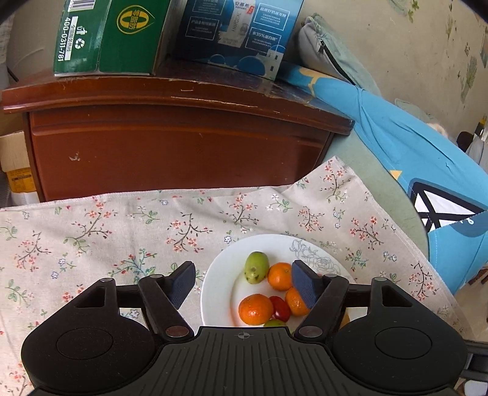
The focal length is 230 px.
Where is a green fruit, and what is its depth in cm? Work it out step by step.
Pixel: (257, 267)
Edge pixels: (250, 283), (262, 252)
Size in pixels = sqrt((262 - 250)^2 + (283 - 252)^2) = 33 px
Real size ≈ 3.6 cm
Distance from the camera = focal length * real size / size in pixels = 230 * 3.6 / 33 = 25.1 cm
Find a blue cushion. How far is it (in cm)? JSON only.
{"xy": [427, 158], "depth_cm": 22.4}
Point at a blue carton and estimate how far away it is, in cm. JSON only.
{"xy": [238, 30], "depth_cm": 35.9}
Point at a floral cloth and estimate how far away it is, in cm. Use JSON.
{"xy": [91, 231], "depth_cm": 22.6}
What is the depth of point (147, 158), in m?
0.259
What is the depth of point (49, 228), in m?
0.202
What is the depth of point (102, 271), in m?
0.197
